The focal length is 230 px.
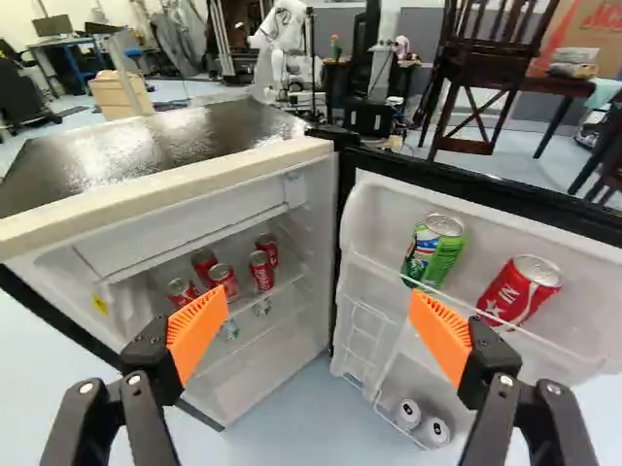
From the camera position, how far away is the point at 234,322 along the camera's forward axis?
70.3cm

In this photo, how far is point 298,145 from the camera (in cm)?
36.6

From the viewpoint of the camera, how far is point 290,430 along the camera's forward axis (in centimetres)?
71.6

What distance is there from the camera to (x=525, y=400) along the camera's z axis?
3.91 inches

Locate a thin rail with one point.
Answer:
(458,305)

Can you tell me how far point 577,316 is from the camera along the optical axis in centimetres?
27.7

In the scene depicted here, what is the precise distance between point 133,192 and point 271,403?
2.591 feet

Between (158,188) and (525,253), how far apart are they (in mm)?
447

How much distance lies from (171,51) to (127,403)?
8.224 meters

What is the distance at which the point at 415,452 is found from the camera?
0.679 metres

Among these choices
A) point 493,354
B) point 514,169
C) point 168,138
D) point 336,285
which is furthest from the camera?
point 514,169

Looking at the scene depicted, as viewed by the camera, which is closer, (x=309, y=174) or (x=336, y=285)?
(x=309, y=174)

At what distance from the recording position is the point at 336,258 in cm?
57.5

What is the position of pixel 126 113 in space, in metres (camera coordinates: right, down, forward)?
(-2.338, -1.565, 2.727)

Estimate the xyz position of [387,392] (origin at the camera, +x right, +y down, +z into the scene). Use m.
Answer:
(0.194, 0.439, 0.675)

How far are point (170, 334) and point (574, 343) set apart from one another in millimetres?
442

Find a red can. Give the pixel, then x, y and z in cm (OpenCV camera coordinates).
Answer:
[521,289], at (23.4, 5.5, 26.8)

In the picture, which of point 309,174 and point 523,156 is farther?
point 523,156

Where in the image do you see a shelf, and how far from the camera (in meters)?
(290, 282), 0.659 meters

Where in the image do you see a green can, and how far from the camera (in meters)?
(435, 250), 0.304 meters

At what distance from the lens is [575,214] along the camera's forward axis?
0.236 meters

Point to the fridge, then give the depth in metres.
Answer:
[146, 147], 0.359 metres
